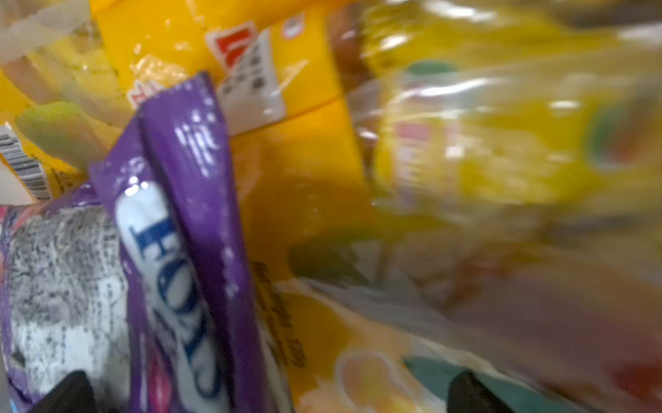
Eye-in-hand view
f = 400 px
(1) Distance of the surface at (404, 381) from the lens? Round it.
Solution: 13 cm
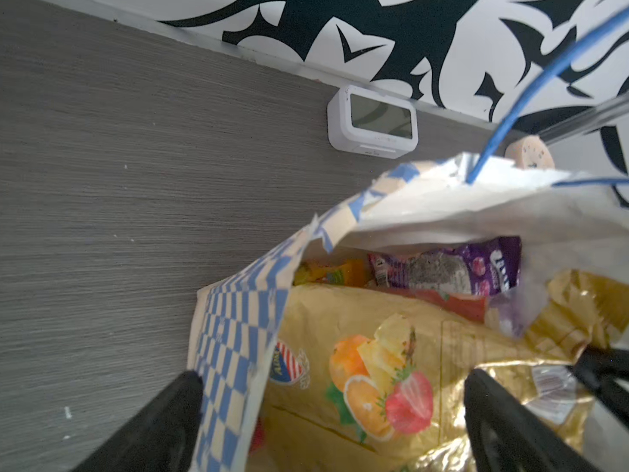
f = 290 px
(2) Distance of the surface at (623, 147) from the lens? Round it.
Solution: 61 cm
